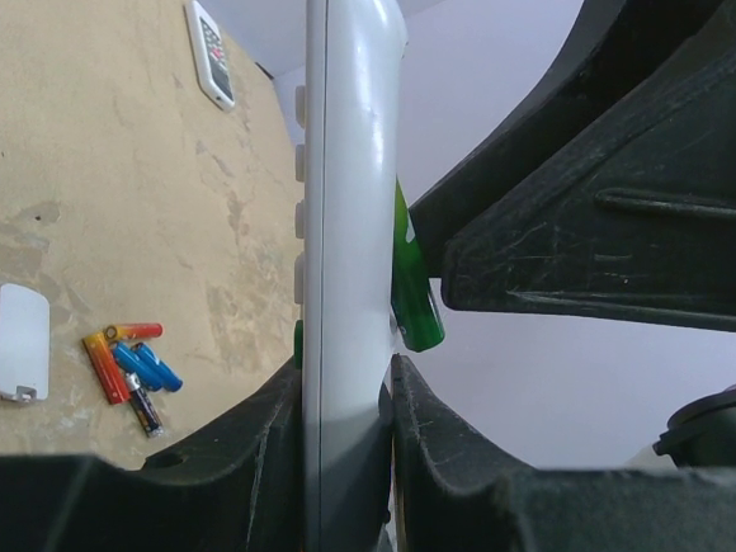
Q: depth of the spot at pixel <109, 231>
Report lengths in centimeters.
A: 34cm
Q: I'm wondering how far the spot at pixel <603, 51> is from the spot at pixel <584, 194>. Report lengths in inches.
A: 2in
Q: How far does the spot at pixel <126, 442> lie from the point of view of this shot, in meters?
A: 0.29m
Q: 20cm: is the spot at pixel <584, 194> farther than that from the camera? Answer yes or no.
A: no
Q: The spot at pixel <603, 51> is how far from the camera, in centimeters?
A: 12cm
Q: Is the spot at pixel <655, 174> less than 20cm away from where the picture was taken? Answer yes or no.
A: yes
